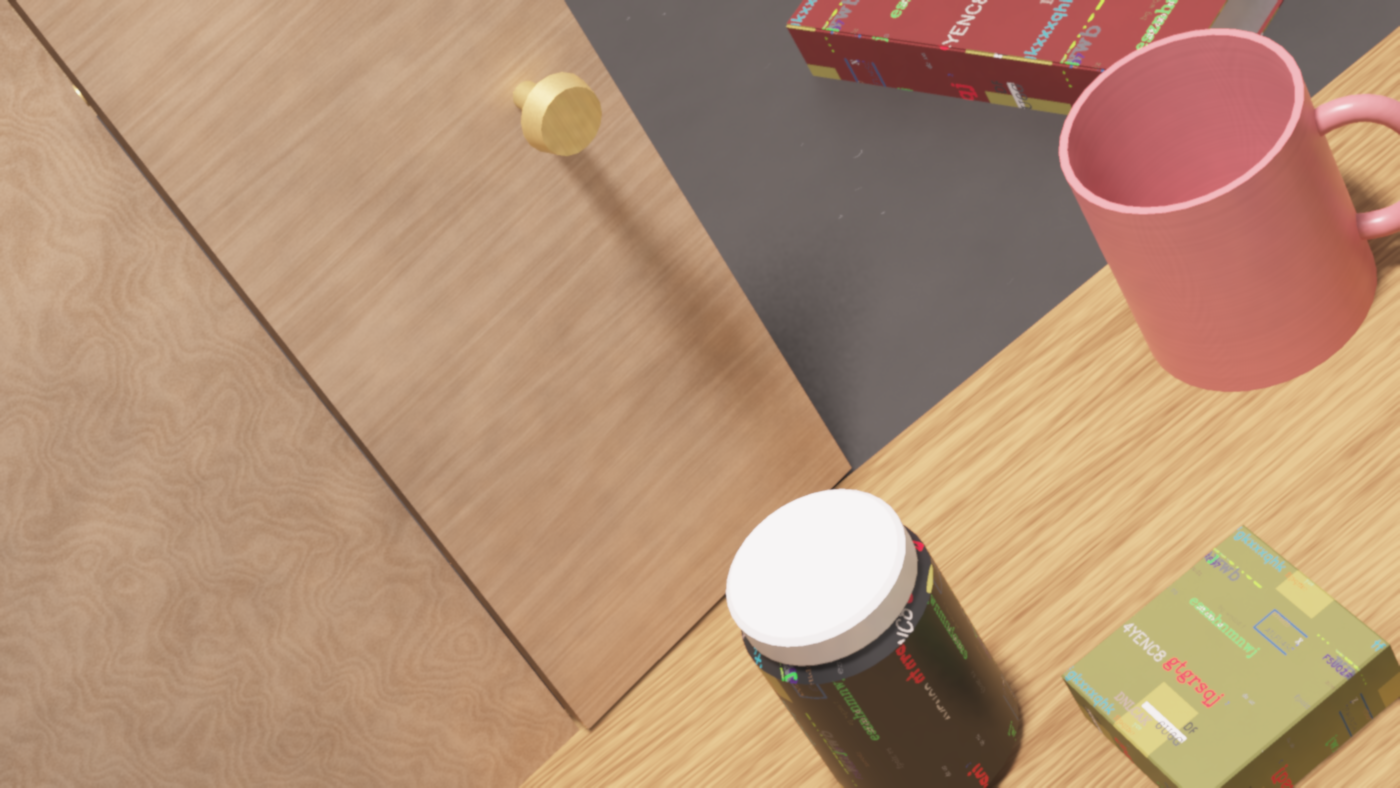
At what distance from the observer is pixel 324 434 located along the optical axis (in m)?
1.015

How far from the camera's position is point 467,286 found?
3.343 ft

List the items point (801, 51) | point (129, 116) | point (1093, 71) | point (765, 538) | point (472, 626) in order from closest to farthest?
1. point (129, 116)
2. point (765, 538)
3. point (472, 626)
4. point (1093, 71)
5. point (801, 51)

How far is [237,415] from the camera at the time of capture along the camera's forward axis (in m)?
0.991

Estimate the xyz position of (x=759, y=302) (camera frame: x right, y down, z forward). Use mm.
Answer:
(25, -38, 1256)

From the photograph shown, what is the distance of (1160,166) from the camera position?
1137 millimetres

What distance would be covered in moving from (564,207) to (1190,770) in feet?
0.930

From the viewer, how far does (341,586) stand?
1.046m

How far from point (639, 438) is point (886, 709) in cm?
15.7

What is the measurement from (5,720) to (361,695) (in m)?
0.136

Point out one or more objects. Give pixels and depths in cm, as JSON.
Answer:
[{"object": "jar", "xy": [870, 647], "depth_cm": 98.0}]

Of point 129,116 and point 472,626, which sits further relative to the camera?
point 472,626

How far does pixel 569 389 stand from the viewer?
1.064m

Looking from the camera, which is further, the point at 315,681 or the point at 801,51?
the point at 801,51

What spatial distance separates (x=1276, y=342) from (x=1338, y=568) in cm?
9.4

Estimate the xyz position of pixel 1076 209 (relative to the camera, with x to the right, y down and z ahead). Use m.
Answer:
(0.152, -0.075, 1.212)

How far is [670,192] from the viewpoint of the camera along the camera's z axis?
105.7 cm

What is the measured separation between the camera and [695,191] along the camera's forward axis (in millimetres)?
1321
